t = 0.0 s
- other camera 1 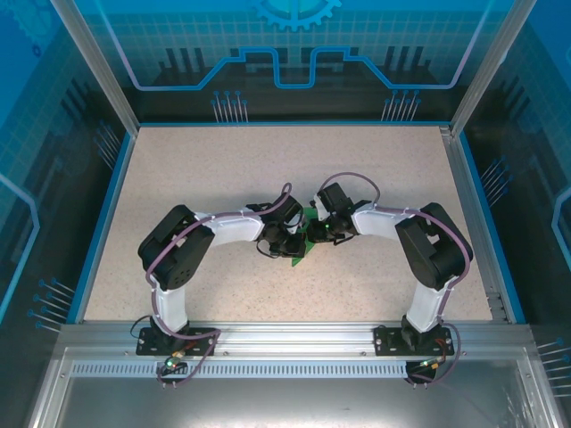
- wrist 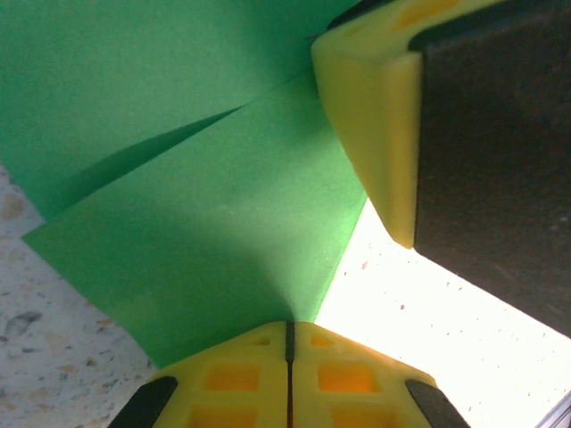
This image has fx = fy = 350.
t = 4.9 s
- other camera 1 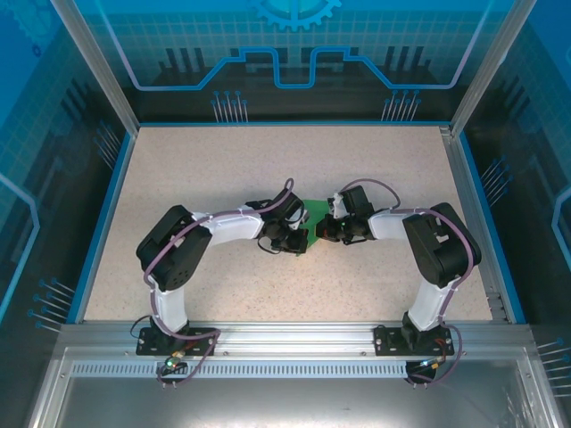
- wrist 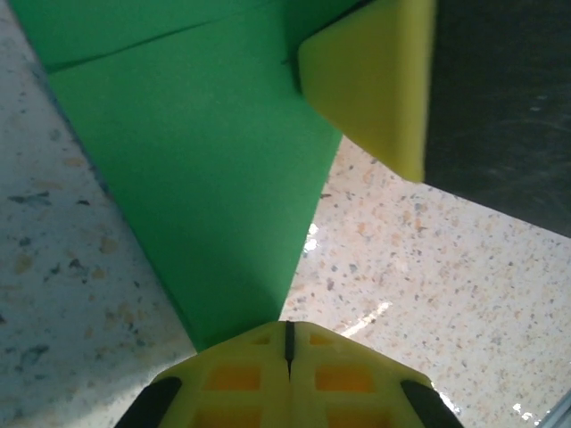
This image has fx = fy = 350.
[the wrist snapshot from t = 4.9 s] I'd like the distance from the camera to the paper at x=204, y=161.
8.3 centimeters.

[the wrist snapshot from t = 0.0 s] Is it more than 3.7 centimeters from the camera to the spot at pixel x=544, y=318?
Yes.

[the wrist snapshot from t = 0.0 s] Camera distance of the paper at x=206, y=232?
7.3 centimeters.

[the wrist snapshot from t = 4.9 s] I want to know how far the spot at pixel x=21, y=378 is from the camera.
7.7 centimeters.

